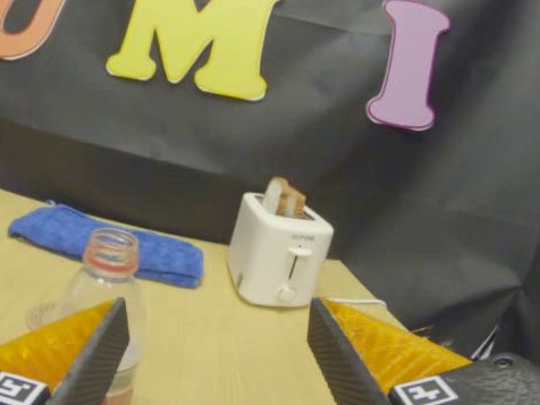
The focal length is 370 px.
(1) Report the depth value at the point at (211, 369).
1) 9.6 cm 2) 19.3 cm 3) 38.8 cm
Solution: 3)
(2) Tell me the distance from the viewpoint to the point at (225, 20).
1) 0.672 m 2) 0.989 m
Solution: 1)
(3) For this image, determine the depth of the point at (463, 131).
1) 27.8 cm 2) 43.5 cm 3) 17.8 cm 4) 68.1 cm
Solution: 4)
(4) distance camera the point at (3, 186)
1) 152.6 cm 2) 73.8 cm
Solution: 2)
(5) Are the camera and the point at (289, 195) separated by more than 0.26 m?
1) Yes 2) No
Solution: 1)
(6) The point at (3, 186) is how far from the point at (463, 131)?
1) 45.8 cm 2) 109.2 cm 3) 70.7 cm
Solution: 2)
